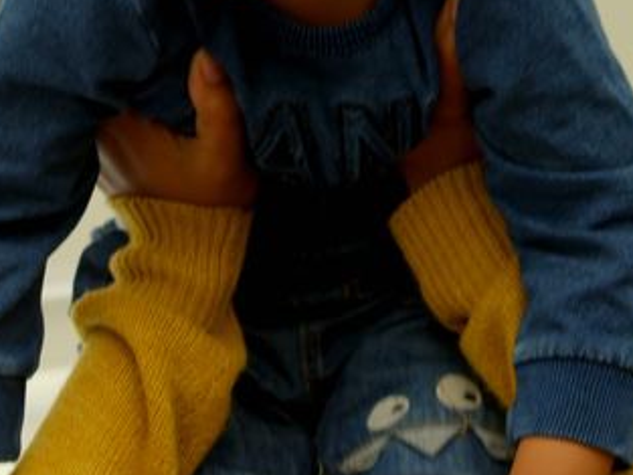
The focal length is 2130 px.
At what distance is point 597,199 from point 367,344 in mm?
186

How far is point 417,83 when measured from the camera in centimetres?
113

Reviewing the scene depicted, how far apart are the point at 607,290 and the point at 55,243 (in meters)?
0.30

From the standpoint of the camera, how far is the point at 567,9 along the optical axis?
1.10 metres

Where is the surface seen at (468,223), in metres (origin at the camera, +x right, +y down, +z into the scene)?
(0.08, -0.01, 1.17)

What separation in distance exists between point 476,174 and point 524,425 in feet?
0.55

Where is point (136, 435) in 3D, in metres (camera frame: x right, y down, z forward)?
(-0.10, 0.11, 1.15)

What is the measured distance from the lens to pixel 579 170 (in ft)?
3.64

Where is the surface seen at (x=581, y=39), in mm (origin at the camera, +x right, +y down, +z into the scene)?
(138, -103, 1102)

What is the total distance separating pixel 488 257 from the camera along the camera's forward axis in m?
1.16

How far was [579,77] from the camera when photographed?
110cm

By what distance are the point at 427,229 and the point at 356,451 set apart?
130 mm

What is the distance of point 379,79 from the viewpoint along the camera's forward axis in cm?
113

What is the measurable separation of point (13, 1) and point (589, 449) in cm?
38

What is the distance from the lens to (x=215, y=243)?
46.8 inches

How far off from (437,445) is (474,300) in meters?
0.08

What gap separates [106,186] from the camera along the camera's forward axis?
126 cm

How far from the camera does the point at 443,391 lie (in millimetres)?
1186
